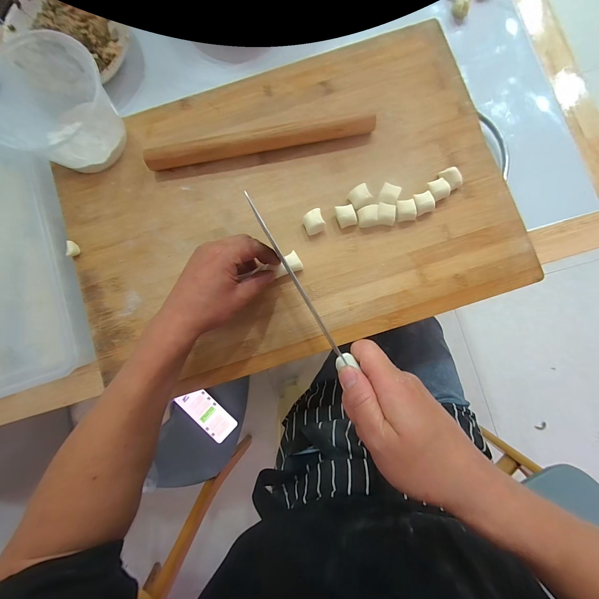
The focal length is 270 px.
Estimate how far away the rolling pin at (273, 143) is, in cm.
35.8
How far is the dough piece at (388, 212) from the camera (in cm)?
34.5
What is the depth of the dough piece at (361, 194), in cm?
35.1
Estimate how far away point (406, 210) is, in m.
0.336
